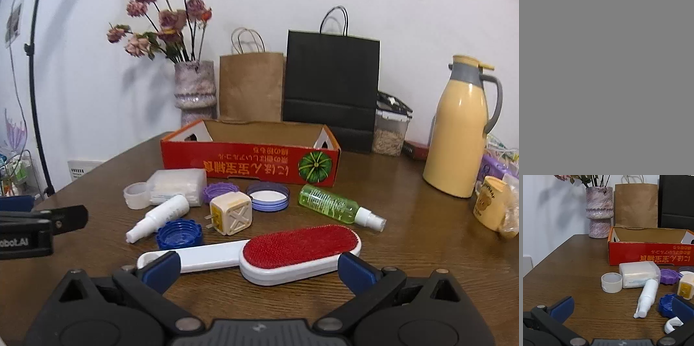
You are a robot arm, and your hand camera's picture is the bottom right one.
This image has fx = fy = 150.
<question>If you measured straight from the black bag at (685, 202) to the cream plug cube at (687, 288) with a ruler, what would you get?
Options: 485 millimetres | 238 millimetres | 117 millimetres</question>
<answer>485 millimetres</answer>
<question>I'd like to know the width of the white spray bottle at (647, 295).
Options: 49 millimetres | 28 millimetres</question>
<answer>28 millimetres</answer>
